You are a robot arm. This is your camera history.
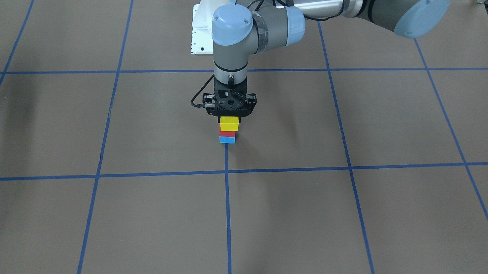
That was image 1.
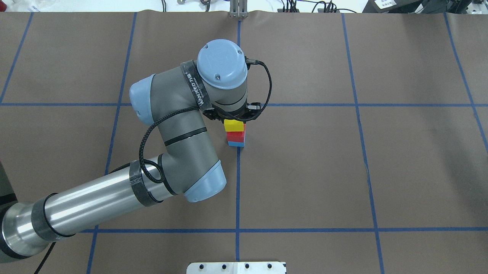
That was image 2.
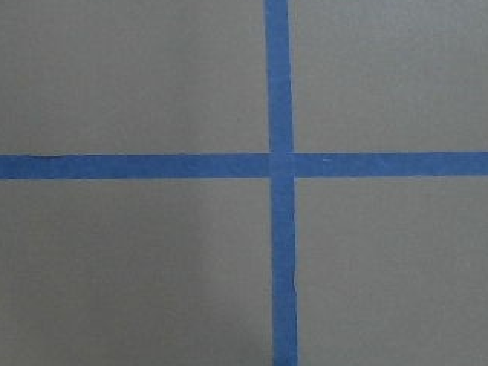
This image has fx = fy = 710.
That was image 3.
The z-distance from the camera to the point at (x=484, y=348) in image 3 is 28.0 centimetres.
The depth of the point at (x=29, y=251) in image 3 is 27.9 centimetres.
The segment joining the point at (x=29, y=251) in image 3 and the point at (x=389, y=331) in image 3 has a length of 14.5 centimetres.
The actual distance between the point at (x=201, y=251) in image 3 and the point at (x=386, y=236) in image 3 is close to 7.4 centimetres.
